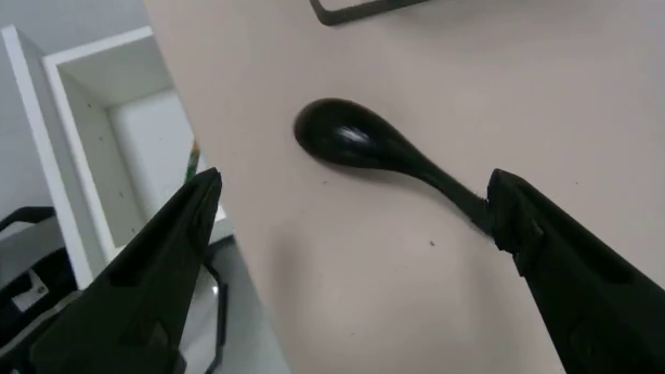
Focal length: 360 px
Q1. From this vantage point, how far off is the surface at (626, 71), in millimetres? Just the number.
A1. 248

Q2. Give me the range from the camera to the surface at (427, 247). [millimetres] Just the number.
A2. 203

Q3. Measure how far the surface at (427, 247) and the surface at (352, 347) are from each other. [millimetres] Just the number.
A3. 69

